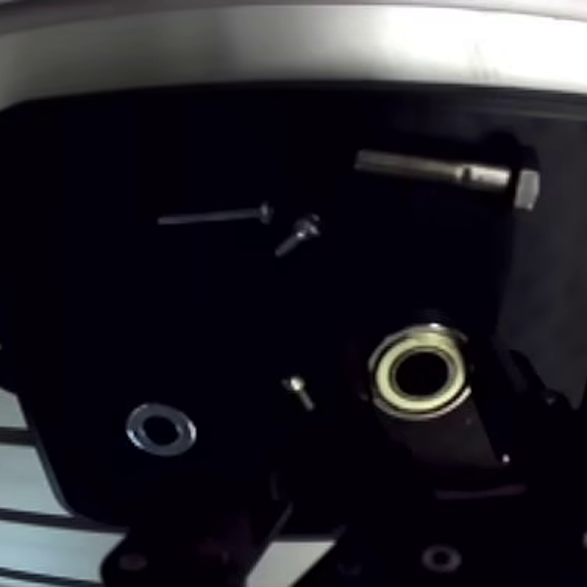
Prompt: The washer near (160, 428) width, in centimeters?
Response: Roughly 2.5 centimeters.

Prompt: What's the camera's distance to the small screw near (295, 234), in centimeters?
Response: Roughly 15.8 centimeters.

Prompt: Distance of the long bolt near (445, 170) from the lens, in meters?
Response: Roughly 0.145 meters.

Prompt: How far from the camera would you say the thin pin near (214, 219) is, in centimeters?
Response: Roughly 15.8 centimeters.

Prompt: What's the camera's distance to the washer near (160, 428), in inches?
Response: Roughly 7.7 inches.

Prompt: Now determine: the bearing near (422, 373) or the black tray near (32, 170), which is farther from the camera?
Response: The bearing.

